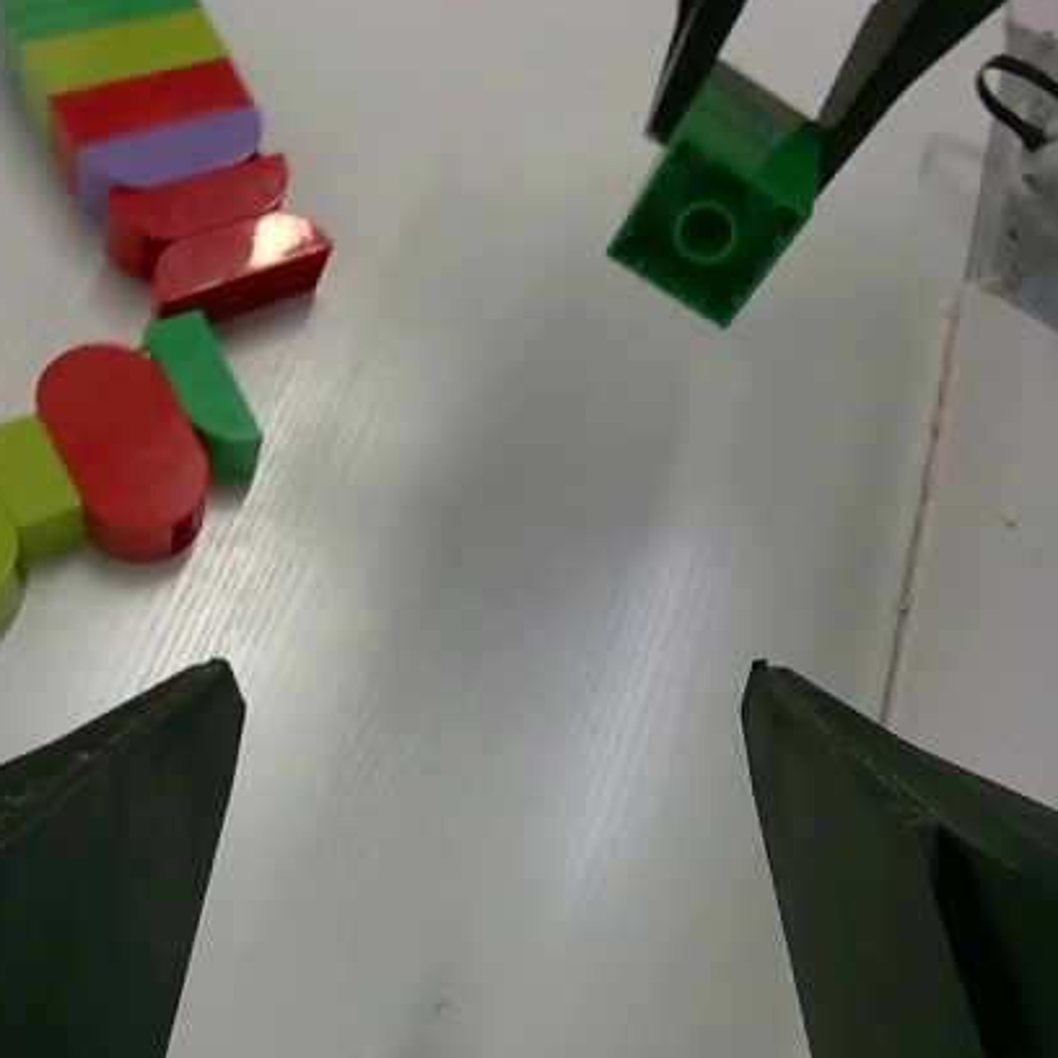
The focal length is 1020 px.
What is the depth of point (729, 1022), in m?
0.341
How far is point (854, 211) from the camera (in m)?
0.487
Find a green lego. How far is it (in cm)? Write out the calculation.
Location: (727, 193)
Opposite edges: (662, 157), (793, 237)
Apparent size = √((793 - 662)² + (237 - 157)²) = 153 px
Real size ≈ 3.1 cm
Depth = focal length · real size / apparent size = 1020 · 3.1 / 153 = 20.7 cm
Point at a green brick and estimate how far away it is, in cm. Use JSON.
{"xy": [76, 3], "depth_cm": 33.1}
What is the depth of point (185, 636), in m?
0.321
